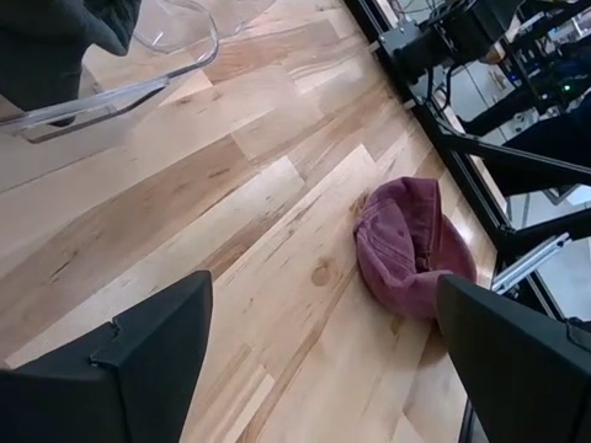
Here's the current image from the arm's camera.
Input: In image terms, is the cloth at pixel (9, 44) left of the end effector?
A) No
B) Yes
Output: B)
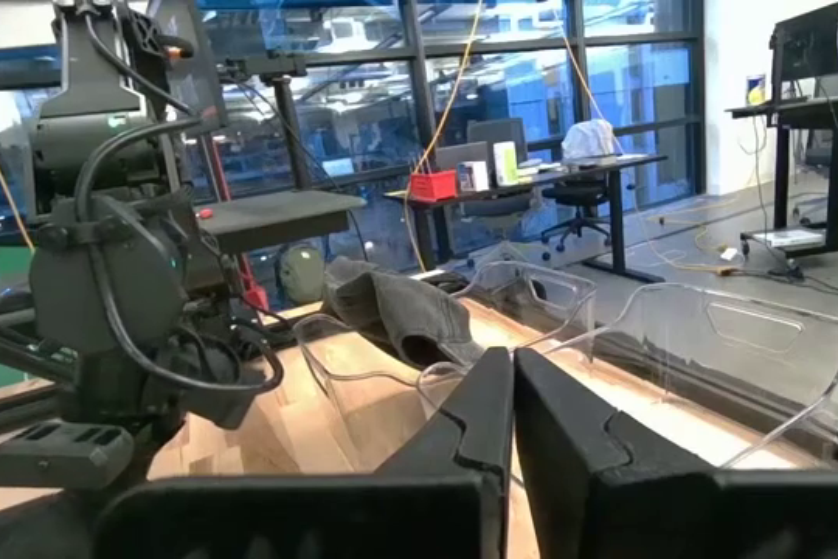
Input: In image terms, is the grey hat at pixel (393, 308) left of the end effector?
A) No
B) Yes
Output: B)
